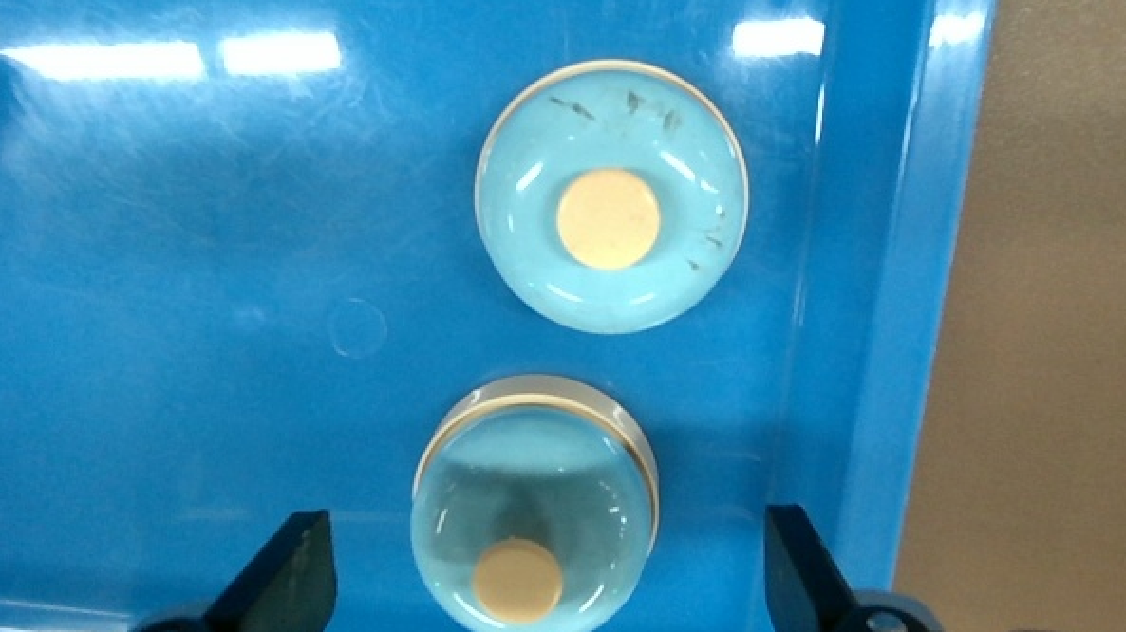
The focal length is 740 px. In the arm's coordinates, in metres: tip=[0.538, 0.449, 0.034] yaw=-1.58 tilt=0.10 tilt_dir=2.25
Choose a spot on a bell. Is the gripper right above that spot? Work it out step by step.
Bell: pixel (536, 530)
Spot straight below the gripper: (548, 520)
Error right in the image: about -0.003 m
Error up in the image: about -0.001 m
Image right, in the arm's axes = (cos(yaw), sin(yaw)) = (cos(-1.58), sin(-1.58)) = (-0.009, -1.000)
Image up, in the arm's axes = (-sin(yaw), cos(yaw)) = (1.000, -0.009)
Move = error right * image right + error up * image up = -0.003 * (-0.009, -1.000) + (-0.001) * (1.000, -0.009) = (-0.001, 0.003) m
Goal = tip + move = (0.538, 0.449) + (-0.001, 0.003) = (0.537, 0.452) m
Length of the move = sqrt((-0.001)^2 + 0.003^2) = 0.003 m
Lined up (within 0.02 m)? 0.003 < 0.02, so yes
